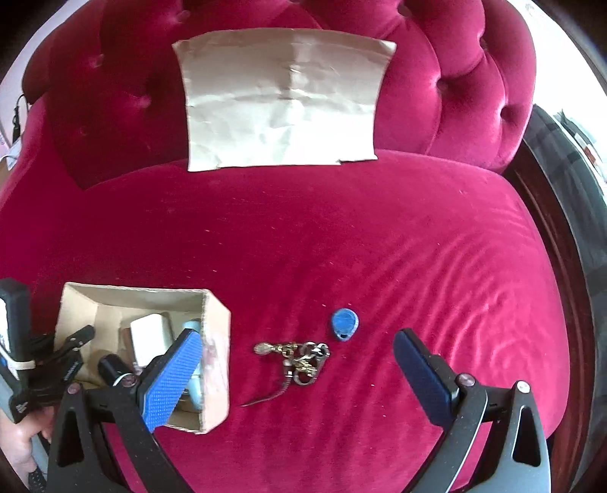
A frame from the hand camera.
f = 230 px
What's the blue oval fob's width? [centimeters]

2.7 cm

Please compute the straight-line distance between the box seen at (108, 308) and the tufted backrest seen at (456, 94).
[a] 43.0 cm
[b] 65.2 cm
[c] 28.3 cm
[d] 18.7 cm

[b] 65.2 cm

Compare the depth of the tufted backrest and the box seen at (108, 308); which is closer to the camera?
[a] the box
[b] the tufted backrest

[a] the box

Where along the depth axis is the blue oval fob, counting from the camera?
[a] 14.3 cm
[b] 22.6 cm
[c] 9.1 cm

[b] 22.6 cm

